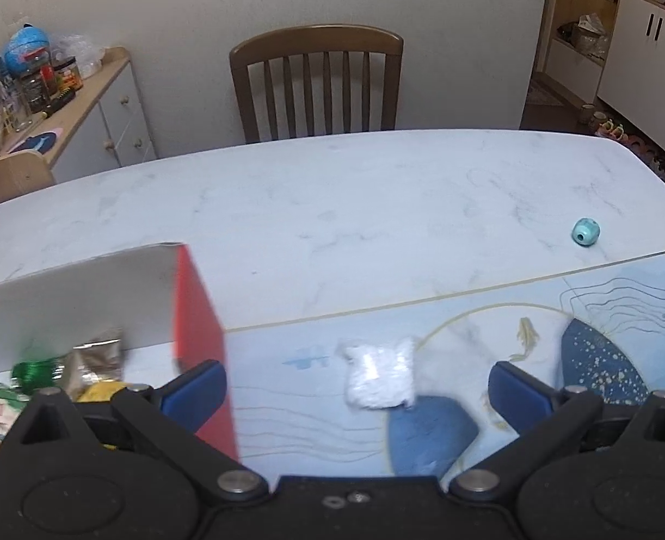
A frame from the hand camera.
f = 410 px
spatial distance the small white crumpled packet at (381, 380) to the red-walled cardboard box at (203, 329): 132 millimeters.
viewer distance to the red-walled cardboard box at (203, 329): 266 millimeters.
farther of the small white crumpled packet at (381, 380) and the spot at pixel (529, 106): The spot at pixel (529, 106).
